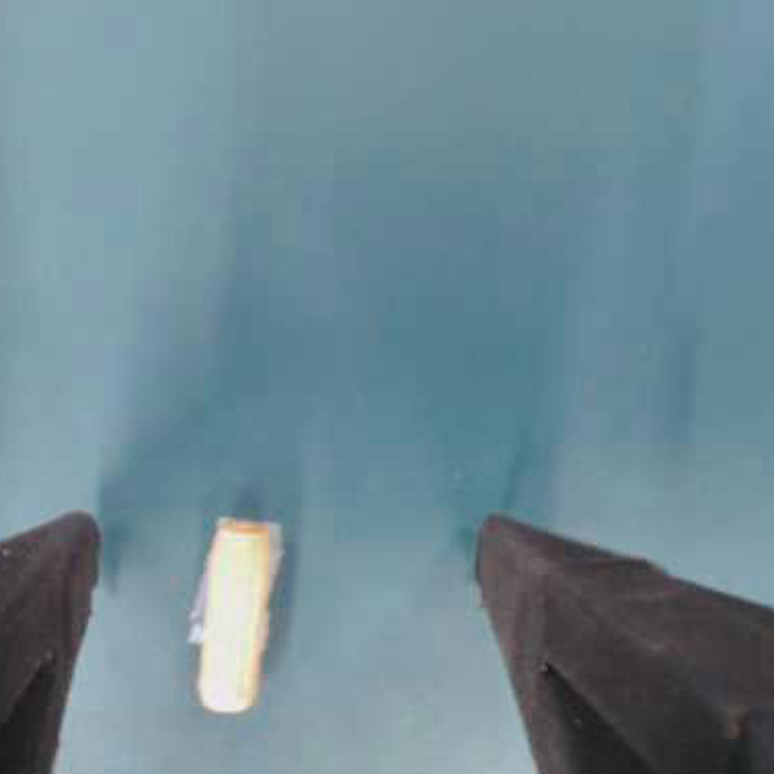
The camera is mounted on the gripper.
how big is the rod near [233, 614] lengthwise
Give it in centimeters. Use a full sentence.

The overall length of the rod near [233, 614] works out to 2.5 cm.

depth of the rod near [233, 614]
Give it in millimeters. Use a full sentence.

The depth of the rod near [233, 614] is 160 mm.

